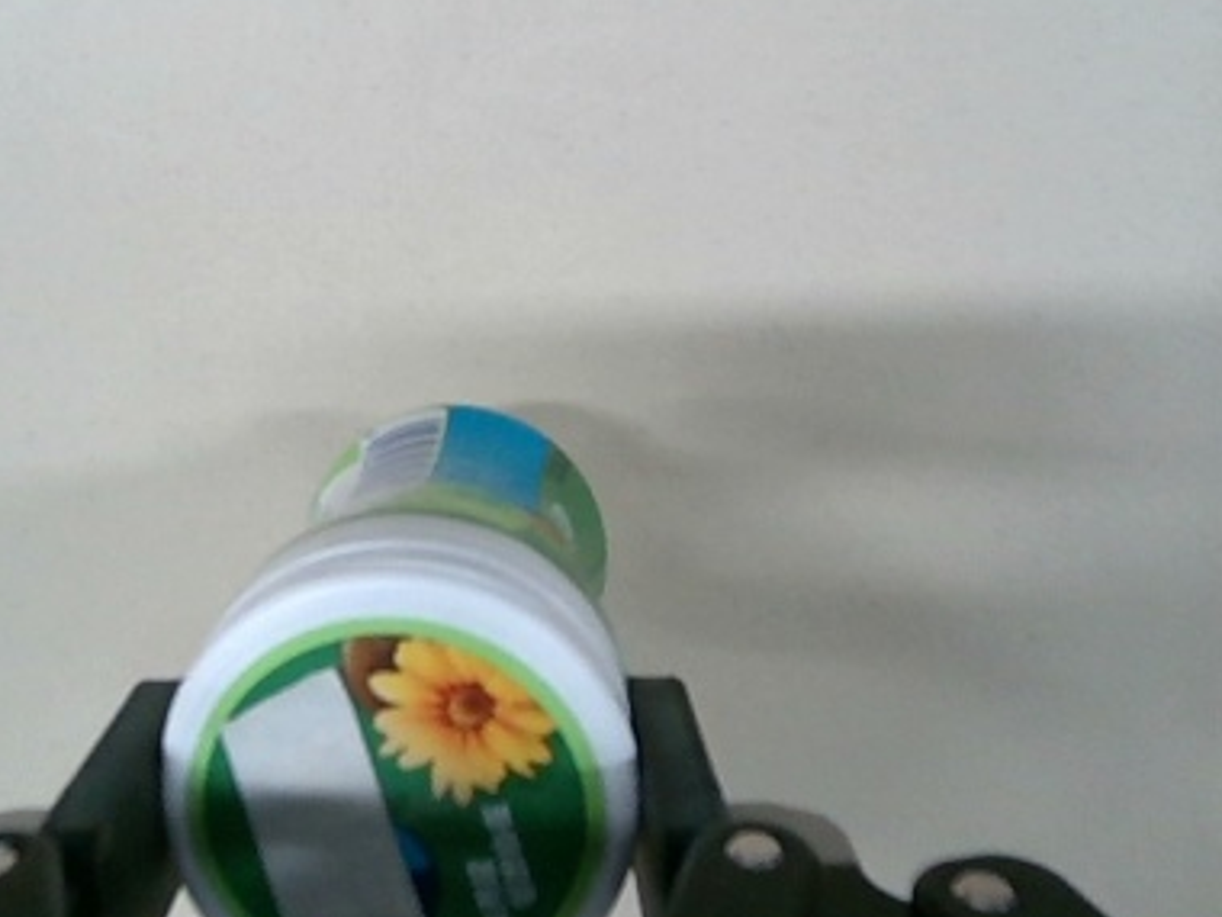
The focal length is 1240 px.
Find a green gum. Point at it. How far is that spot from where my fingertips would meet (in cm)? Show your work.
Where the fingertips would meet: pixel (413, 724), depth ≈ 15.5 cm
Green gum: pixel (403, 805), depth ≈ 13.4 cm
Ahead = object depth − fingertip depth = 13.4 − 15.5 = -2.1 cm
Right of the fingertips ≈ 0.0 cm
Down from the fingertips ≈ 0.2 cm
Total distance = √(ahead² + right² + down²) = √((-2.1)² + 0.0² + 0.2²) = 2.1 cm
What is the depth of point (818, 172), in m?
0.24
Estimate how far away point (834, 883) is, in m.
0.11
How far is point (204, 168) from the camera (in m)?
0.24
